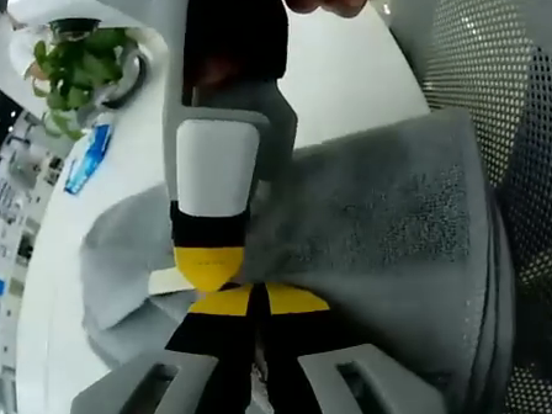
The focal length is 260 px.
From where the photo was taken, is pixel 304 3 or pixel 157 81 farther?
pixel 157 81

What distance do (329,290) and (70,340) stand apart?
381 millimetres

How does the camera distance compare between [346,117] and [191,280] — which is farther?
[346,117]

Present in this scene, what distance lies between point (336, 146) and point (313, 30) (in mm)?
179

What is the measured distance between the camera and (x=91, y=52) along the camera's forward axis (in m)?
0.35

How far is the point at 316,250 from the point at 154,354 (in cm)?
8.6

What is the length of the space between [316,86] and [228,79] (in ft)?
0.49

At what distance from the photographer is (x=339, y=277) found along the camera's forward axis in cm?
11.7

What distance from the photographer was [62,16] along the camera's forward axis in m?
0.05

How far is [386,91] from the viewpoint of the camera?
0.503 ft

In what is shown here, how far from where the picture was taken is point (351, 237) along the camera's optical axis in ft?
0.39

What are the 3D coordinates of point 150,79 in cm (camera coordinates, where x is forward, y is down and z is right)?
(49.6, -28.7, -28.5)

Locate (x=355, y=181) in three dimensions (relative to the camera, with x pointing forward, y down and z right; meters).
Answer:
(0.123, -0.012, 0.039)

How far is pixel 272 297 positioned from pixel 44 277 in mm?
669

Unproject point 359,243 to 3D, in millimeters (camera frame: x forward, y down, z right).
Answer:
(116, 17, 38)

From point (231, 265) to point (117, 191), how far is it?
30.9 centimetres

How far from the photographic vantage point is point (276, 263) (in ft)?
0.43

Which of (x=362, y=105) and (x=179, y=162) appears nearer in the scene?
(x=179, y=162)

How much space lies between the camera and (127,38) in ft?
1.41

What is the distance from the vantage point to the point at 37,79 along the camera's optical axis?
376 mm

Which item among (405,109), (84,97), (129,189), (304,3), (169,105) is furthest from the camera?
(84,97)

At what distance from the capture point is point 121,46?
0.42 m

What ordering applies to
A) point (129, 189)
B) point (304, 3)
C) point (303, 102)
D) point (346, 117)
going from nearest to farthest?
point (304, 3) < point (346, 117) < point (303, 102) < point (129, 189)
